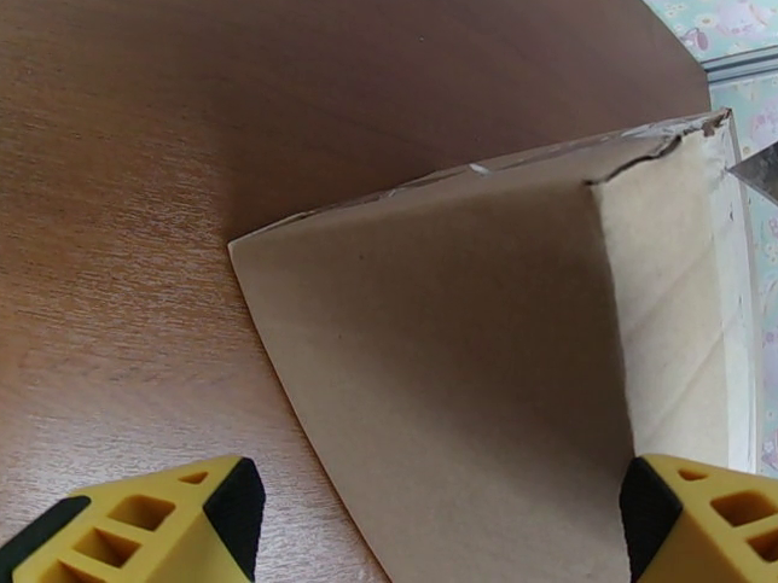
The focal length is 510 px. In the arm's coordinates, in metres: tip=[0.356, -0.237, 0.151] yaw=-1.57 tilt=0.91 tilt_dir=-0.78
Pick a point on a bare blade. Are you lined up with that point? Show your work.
Bare blade: at (773, 174)
Where the gripper would land if lowered vertically: (224, 371)
Gap right in the image ≈ 0.069 m
Gap up in the image ≈ 0.066 m
Image right, in the arm's axes = (cos(yaw), sin(yaw)) = (cos(-1.57), sin(-1.57)) = (0.001, -1.000)
Image up, in the arm's axes = (-sin(yaw), cos(yaw)) = (1.000, 0.001)
Move = gap right × image right + gap up × image up = 0.069 × (0.001, -1.000) + 0.066 × (1.000, 0.001) = (0.066, -0.069) m
New position = tip + move = (0.356, -0.237) + (0.066, -0.069) = (0.422, -0.306) m
Distance to move = √(0.066² + (-0.069)²) = 0.095 m
Lined up (within 0.02 m)? 0.095 ≥ 0.02, so no
